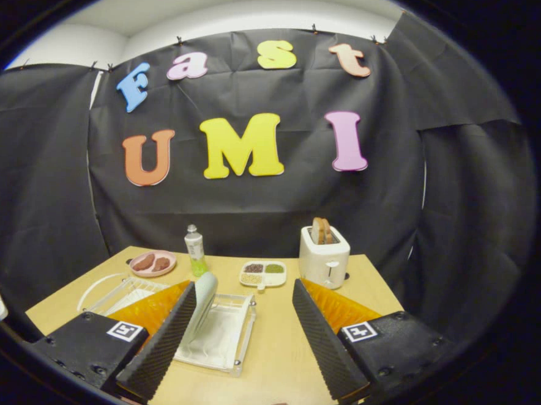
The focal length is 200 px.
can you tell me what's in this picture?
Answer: an open gripper with orange and black fingers faces a light wooden table with a toaster, a bottle, a couple of dishes and a clear tray, in front of a black curtain with colorful letters reading "fast umi".
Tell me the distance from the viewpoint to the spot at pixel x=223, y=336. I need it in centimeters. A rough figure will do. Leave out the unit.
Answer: 33
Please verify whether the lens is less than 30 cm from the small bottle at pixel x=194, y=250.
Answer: No.
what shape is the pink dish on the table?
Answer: round
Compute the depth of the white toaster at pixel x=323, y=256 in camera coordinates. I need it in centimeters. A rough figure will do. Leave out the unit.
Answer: 51
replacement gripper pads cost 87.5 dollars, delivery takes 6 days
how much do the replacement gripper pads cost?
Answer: 87.5 dollars
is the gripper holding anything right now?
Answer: no, its jaws are open
